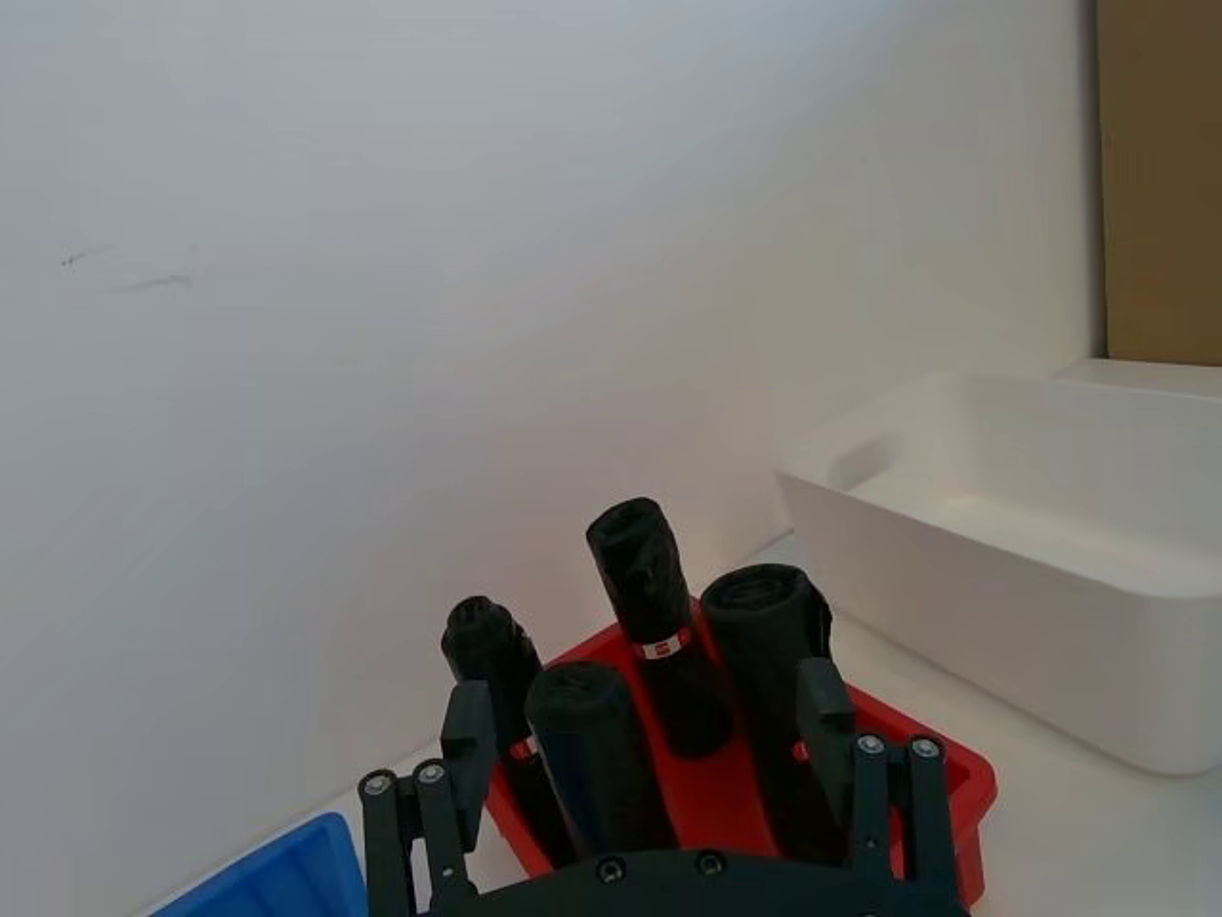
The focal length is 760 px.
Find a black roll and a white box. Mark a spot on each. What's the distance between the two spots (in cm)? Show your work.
Black roll: pixel (631, 539), depth ≈ 38.7 cm
White box: pixel (1020, 526), depth ≈ 56.6 cm
Gap in the image plane ≈ 29.9 cm
Depth gap = 56.6 - 38.7 = 17.9 cm
Total distance = √(gap in the image plane² + depth gap²) = √(29.9² + 17.9²) = 34.8 cm
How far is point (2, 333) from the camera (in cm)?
37.5
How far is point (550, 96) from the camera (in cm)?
49.3
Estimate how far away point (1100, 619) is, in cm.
33.5
